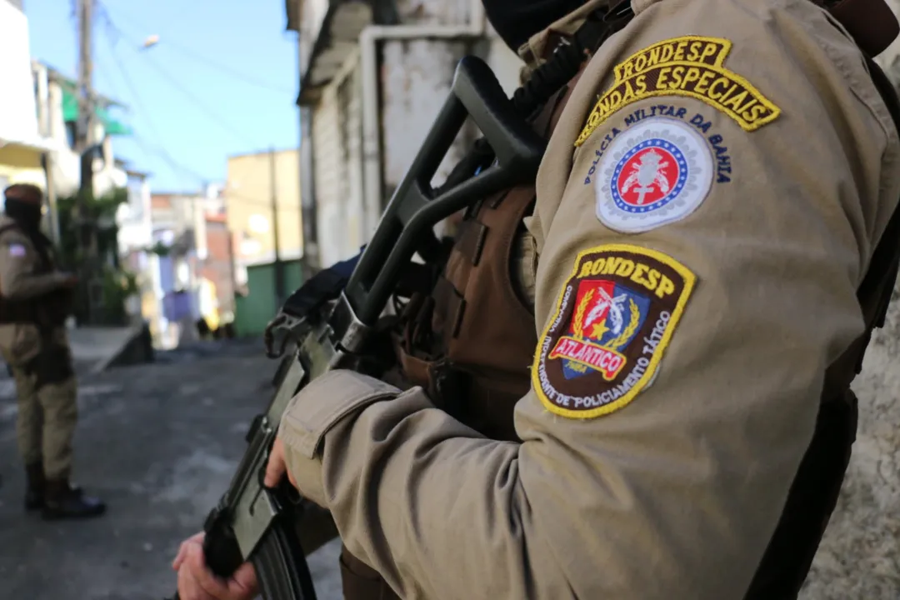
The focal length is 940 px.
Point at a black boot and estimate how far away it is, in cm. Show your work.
Location: (69, 502)
Endpoints: (44, 497), (105, 509)
Span in pixels = sqrt((105 - 44)^2 + (509 - 497)^2) = 62 px
Actual span: about 29.0 cm
Depth = focal length * actual span / span in pixels = 940 * 29.0 / 62 = 439.7 cm
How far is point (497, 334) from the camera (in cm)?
260.2
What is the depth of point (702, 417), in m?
2.394
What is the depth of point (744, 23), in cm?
244.6
